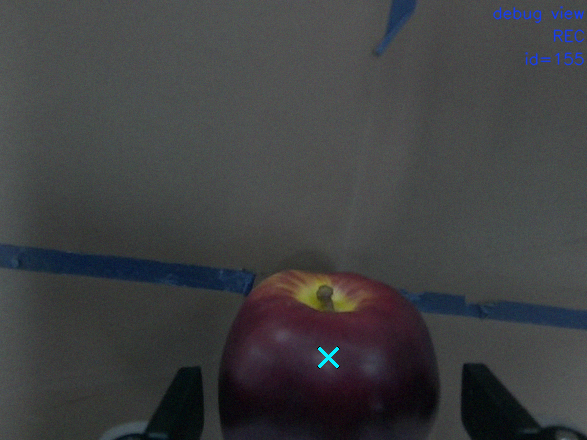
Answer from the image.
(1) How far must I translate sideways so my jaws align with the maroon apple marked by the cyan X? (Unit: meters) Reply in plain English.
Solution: Looks like 0.003m left.
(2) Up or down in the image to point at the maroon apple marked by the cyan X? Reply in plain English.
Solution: That's a move up.
